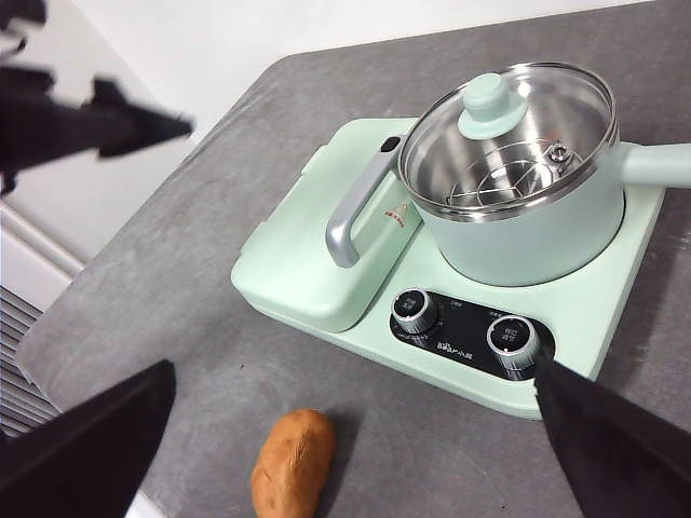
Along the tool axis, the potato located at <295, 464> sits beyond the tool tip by 19 cm.
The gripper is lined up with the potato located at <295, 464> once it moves 5 cm to the left and 22 cm down.
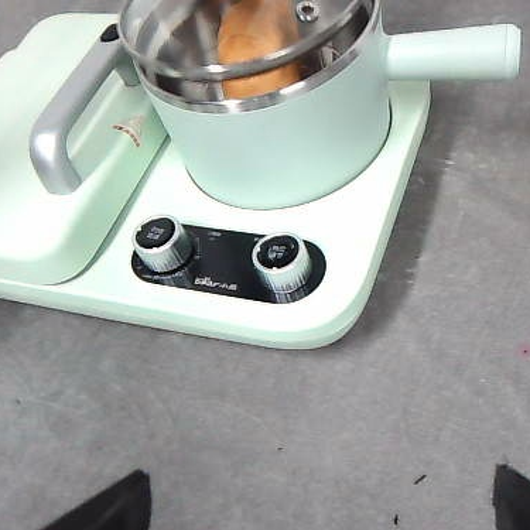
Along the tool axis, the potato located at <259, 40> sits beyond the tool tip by 32 cm.
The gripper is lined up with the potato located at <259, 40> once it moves 4 cm to the left and 10 cm up.
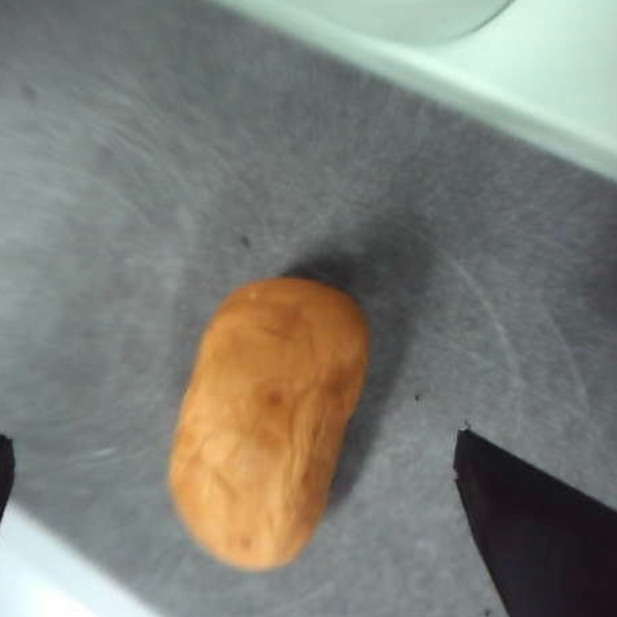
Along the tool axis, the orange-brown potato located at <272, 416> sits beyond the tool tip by 4 cm.
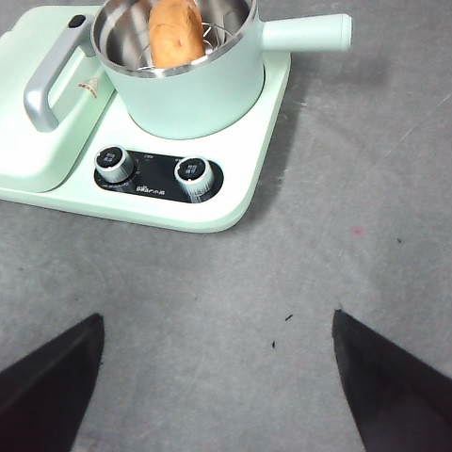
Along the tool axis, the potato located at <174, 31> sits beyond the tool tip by 32 cm.
